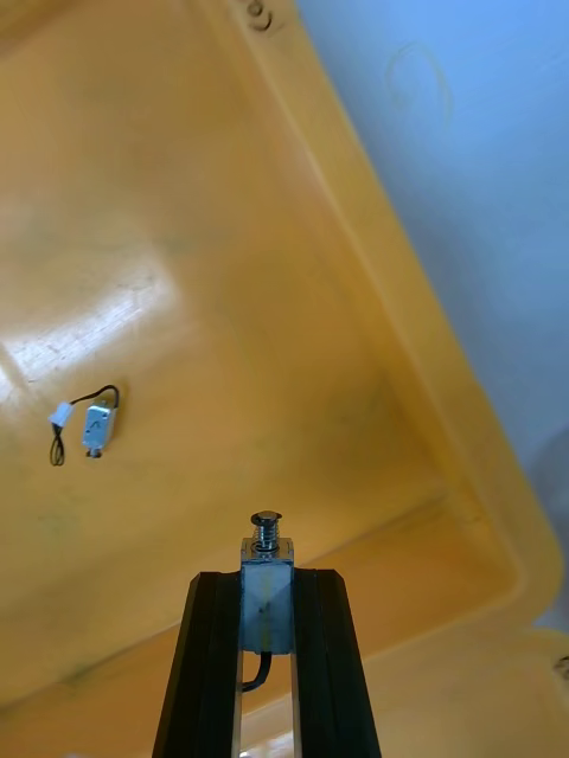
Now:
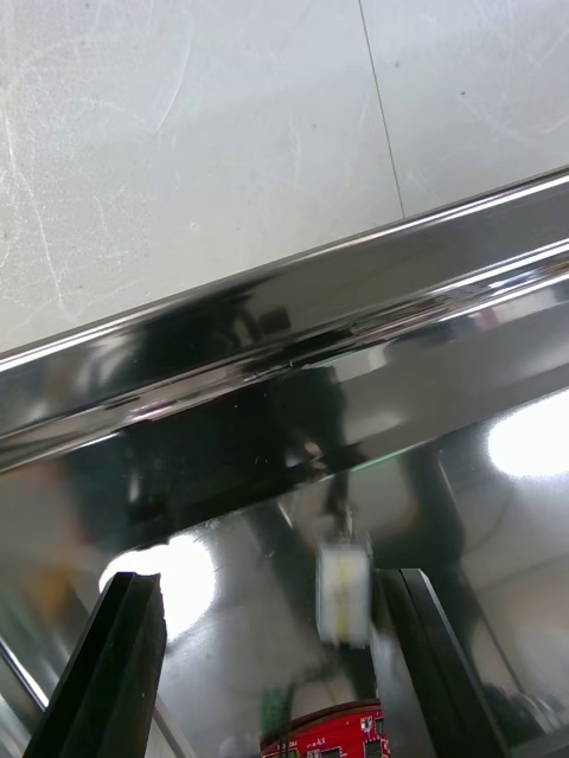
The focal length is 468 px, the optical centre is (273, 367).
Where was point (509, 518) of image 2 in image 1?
out of view
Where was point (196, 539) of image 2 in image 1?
out of view
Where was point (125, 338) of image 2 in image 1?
out of view
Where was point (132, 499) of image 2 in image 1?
out of view
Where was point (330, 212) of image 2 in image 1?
out of view
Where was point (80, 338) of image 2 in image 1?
out of view
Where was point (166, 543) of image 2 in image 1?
out of view
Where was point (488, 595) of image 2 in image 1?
out of view
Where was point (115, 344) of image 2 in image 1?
out of view
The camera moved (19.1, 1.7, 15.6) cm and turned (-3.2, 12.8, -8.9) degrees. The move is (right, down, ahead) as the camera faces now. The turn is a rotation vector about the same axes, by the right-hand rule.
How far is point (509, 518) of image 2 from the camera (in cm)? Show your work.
Same point in image 1: out of view, so can't triangulate
Depth ≈ 13.3 cm
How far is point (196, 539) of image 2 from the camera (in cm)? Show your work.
Same point in image 1: out of view, so can't triangulate
Depth ≈ 11.8 cm
